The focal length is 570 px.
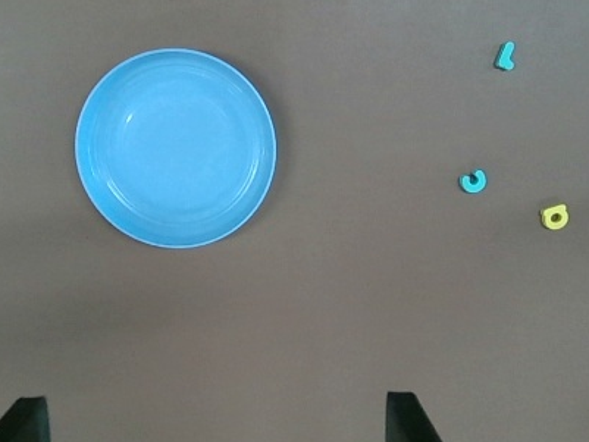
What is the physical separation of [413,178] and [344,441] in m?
0.309

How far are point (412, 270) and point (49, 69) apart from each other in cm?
42.9

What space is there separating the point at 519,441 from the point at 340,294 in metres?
0.278

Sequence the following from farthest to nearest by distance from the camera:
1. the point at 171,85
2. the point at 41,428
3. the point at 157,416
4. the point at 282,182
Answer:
the point at 157,416, the point at 282,182, the point at 171,85, the point at 41,428

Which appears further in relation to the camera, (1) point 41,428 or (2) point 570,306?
(2) point 570,306

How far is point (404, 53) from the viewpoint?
57.0 cm

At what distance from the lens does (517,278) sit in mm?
634

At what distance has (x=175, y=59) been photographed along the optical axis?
0.539m

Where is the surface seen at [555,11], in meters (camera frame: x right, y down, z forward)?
(0.260, -0.210, 0.572)

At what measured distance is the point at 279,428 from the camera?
654 millimetres

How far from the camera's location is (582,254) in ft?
2.079

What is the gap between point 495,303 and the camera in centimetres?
63.9

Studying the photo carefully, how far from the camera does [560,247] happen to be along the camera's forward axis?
63.0cm

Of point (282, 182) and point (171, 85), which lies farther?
point (282, 182)

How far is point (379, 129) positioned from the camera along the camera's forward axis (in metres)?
0.585

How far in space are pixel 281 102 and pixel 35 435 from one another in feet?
1.530

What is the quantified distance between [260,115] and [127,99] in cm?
13.3

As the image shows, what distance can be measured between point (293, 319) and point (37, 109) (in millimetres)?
345

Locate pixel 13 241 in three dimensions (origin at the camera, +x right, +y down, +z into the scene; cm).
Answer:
(-29.5, 2.2, 58.1)

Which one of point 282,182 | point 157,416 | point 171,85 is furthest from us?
point 157,416

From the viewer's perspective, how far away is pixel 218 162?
1.881 feet

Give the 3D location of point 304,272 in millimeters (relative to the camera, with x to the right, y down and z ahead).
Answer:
(10, 54, 614)

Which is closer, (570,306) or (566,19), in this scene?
(566,19)
